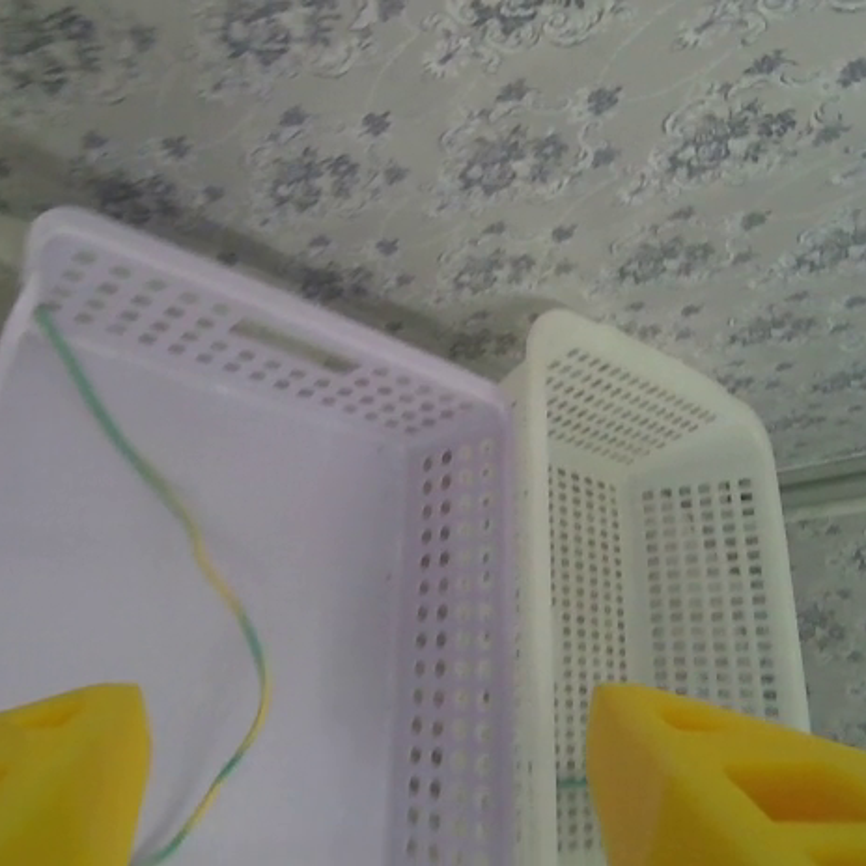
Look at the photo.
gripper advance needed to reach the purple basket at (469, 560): 0.26 metres
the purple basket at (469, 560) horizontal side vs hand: right
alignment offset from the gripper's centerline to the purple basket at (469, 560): right 0.06 metres / down 0.15 metres
